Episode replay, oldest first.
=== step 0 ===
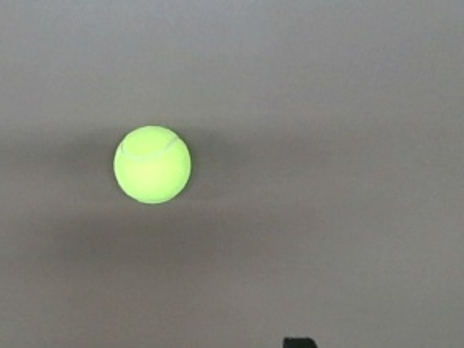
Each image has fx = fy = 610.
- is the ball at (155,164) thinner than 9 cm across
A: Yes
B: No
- A
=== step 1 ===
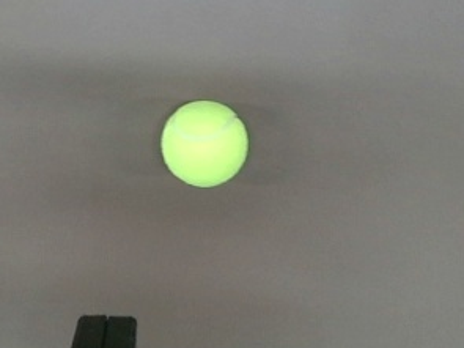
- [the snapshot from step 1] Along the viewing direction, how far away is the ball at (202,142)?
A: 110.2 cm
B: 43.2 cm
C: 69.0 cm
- B
